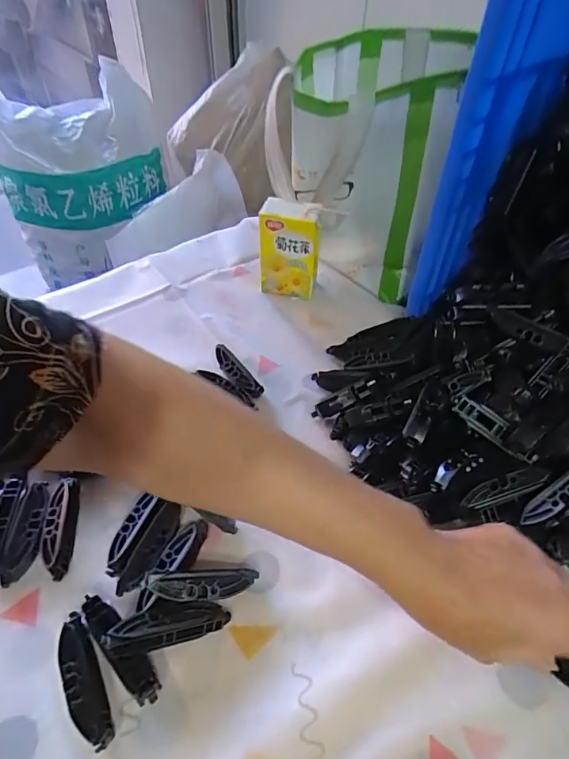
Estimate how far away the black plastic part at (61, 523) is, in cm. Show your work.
Edges: (67, 477), (52, 579)
True span ≈ 8.3 cm
Apparent span = sqrt((67 - 52)^2 + (579 - 477)^2) = 103 px
Focal length ≈ 460 px
Depth = focal length * true span / apparent span = 460 * 8.3 / 103 = 37.1 cm
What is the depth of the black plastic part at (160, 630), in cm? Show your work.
Edges: (105, 645), (227, 610)
True span ≈ 8.6 cm
Apparent span = sqrt((227 - 105)^2 + (645 - 610)^2) = 127 px
Depth = focal length * true span / apparent span = 460 * 8.6 / 127 = 31.1 cm
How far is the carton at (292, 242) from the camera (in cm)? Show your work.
Edges: (288, 201), (288, 296)
True span ≈ 11.5 cm
Apparent span = 296 - 201 = 95 px
Depth = focal length * true span / apparent span = 460 * 11.5 / 95 = 55.7 cm
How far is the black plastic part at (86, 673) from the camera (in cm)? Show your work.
Edges: (68, 618), (103, 749)
True span ≈ 8.8 cm
Apparent span = sqrt((103 - 68)^2 + (749 - 618)^2) = 136 px
Depth = focal length * true span / apparent span = 460 * 8.8 / 136 = 29.8 cm
